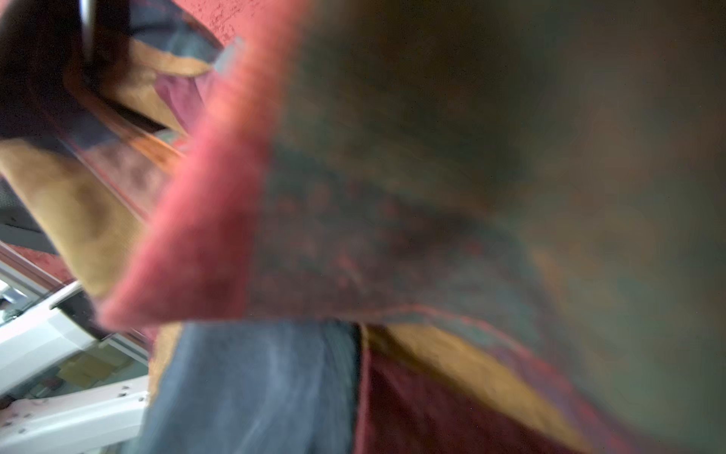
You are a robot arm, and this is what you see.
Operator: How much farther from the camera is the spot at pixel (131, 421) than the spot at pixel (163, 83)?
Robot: That's about 191 millimeters.
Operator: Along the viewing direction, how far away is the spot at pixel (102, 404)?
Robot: That's 304 millimeters.
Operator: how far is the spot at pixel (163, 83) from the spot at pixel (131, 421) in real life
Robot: It's about 389 millimeters.
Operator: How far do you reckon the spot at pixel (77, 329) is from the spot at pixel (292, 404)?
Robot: roughly 324 millimeters
